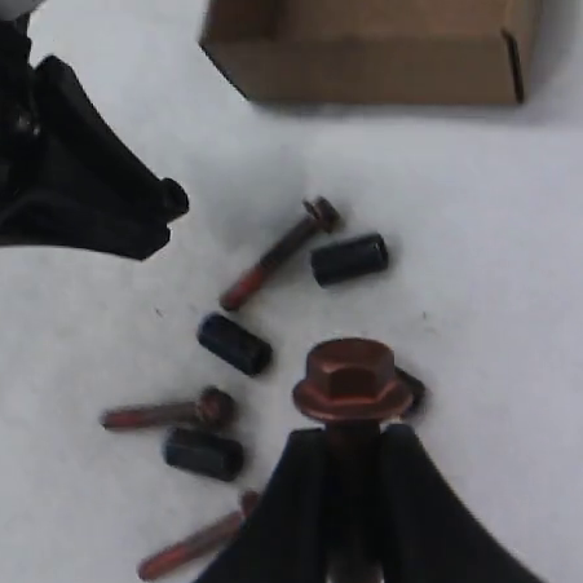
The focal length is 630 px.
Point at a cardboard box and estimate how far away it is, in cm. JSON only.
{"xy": [462, 52], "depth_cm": 27.4}
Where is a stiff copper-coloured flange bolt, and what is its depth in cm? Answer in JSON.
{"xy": [211, 413], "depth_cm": 29.6}
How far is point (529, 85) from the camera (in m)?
0.295
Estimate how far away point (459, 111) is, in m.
0.304
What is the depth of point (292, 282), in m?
0.312
